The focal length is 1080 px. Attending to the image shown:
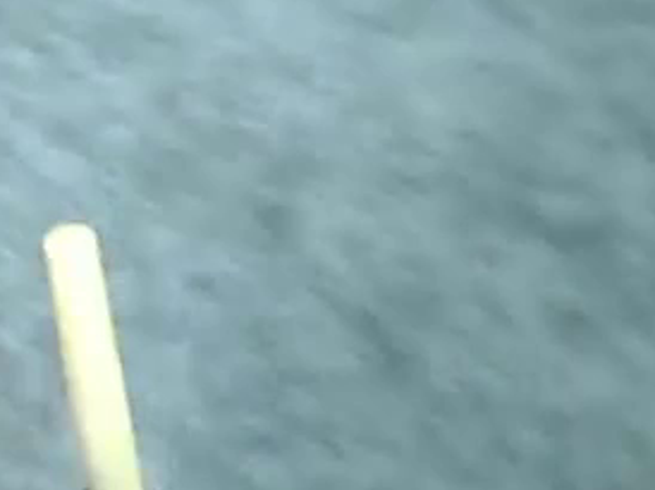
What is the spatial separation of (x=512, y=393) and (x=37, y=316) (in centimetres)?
6.5

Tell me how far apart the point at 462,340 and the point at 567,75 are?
36 millimetres

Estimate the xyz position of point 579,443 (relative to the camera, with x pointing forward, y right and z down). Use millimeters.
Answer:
(155, 35, 28)

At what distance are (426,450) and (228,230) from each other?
0.044 meters

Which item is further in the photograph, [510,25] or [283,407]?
[283,407]

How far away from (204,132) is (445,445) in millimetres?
57

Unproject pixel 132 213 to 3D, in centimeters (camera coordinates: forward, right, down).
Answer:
(13.2, -2.4, -0.4)

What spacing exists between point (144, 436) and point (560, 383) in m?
0.057

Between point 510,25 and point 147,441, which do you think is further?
point 147,441

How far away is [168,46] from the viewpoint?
0.123 m

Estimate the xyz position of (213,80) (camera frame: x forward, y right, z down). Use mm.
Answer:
(125, -13, -19)

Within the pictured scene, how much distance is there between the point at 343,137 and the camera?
0.428ft

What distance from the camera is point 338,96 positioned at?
0.128m

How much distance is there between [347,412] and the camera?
148 mm

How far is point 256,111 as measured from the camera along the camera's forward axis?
0.419 ft

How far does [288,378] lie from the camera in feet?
0.476

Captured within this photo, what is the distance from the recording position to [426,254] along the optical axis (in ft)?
0.455

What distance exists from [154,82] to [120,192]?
0.56 inches

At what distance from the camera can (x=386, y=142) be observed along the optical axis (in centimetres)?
13.1

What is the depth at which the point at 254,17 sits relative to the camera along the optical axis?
0.123 metres
